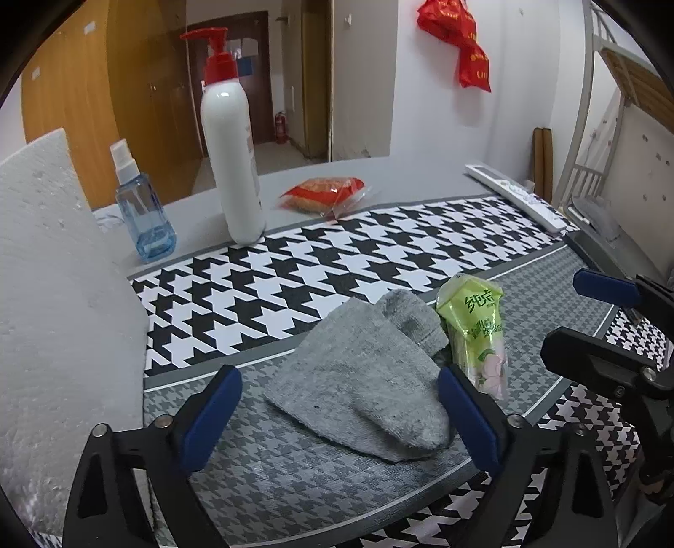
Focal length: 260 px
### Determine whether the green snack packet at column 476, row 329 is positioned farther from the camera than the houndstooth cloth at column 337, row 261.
no

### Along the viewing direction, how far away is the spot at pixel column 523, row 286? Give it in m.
about 0.188m

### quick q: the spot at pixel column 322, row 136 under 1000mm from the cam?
no

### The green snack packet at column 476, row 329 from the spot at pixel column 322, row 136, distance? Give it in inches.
about 105.8in

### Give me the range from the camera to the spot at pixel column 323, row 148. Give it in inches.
about 93.2in

